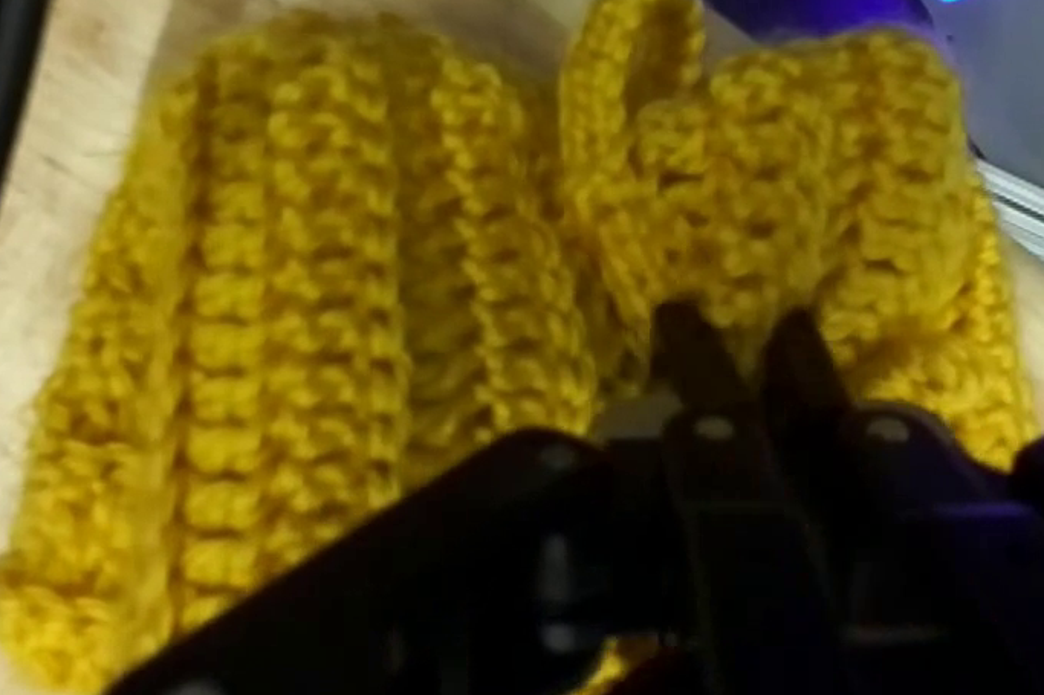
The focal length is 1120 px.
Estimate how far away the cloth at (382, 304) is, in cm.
17.0
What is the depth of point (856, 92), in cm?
16.8
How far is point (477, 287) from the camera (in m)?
0.162
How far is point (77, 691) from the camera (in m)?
0.173
